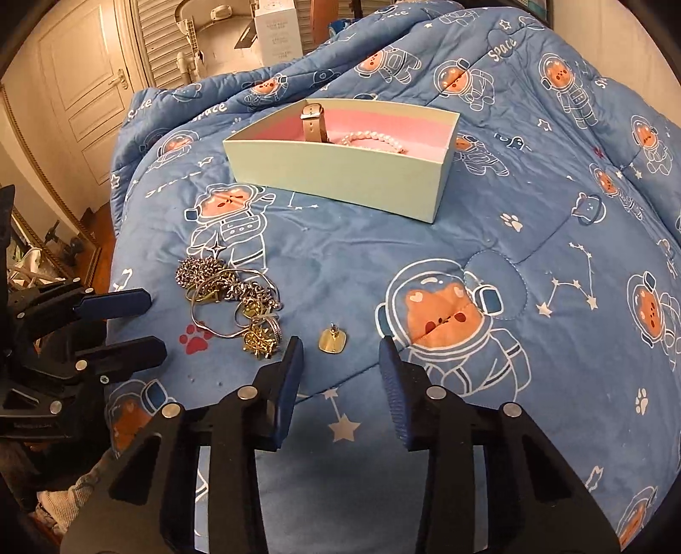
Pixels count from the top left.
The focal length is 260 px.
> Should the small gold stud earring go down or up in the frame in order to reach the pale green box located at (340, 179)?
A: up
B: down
A
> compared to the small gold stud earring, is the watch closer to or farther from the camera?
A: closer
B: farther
B
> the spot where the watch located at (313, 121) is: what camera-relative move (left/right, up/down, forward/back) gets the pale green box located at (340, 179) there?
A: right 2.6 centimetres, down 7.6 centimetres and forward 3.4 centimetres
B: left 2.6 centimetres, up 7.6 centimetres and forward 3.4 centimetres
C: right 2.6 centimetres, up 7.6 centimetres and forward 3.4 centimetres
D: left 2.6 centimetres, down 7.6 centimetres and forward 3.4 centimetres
B
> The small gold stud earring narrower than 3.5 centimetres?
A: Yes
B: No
A
